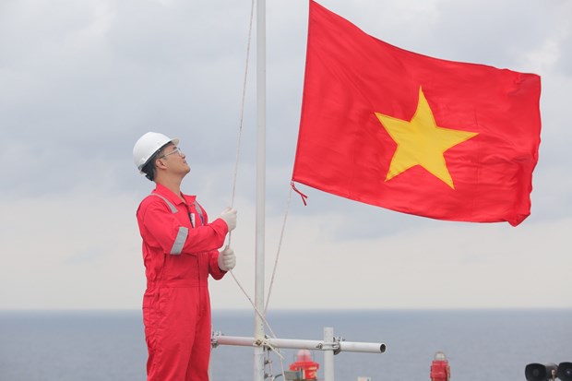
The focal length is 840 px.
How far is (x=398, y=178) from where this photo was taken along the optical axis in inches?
305

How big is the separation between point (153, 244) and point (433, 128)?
3.29 m

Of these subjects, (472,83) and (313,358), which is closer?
(313,358)

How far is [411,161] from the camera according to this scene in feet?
26.0

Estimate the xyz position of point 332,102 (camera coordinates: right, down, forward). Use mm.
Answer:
(416, -782, 7500)

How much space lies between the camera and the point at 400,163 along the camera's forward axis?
25.7ft

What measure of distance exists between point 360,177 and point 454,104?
1.48 meters

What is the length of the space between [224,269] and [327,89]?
6.58 feet

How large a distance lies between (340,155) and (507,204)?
5.85ft

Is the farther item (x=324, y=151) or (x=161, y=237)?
(x=324, y=151)

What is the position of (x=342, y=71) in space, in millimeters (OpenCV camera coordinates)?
(516, -1082, 7641)

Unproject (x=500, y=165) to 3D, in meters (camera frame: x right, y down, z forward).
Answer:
(2.07, -0.24, 8.12)

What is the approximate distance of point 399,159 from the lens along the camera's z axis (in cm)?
786

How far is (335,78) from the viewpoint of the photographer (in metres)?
7.59

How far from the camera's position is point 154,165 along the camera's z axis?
6.48 meters

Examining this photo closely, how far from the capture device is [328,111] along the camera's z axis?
7457 millimetres

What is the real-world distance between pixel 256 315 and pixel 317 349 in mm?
569

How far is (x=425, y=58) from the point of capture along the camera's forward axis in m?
8.23

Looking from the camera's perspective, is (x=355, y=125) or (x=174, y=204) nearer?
(x=174, y=204)

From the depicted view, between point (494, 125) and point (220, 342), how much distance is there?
11.5 feet

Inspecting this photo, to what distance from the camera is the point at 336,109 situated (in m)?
7.51
